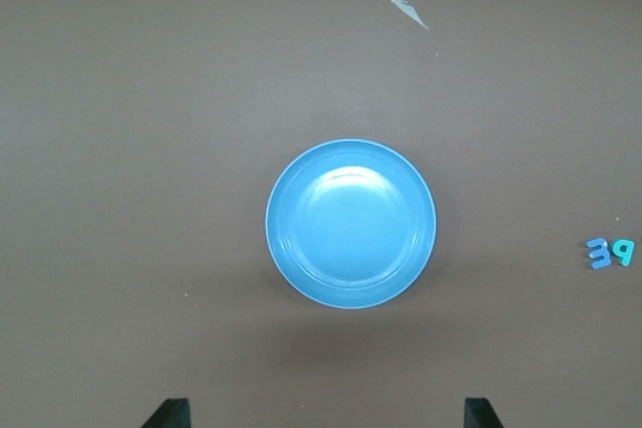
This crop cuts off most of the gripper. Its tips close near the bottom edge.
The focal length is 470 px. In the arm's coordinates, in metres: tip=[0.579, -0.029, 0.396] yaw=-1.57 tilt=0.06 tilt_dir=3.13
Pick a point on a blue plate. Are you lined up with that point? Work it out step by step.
Blue plate: pixel (350, 209)
Spot straight below the gripper: (350, 237)
Offset right in the image ≈ 0.001 m
Offset up in the image ≈ 0.033 m
Image right, in the arm's axes = (cos(yaw), sin(yaw)) = (cos(-1.57), sin(-1.57)) = (0.001, -1.000)
Image up, in the arm's axes = (-sin(yaw), cos(yaw)) = (1.000, 0.001)
Move = offset right * image right + offset up * image up = 0.001 * (0.001, -1.000) + 0.033 * (1.000, 0.001) = (0.033, -0.001) m
Goal = tip + move = (0.579, -0.029) + (0.033, -0.001) = (0.612, -0.030) m
Distance to move = sqrt(0.033^2 + (-0.001)^2) = 0.033 m
Lined up (within 0.02 m)? 0.033 >= 0.02, so no
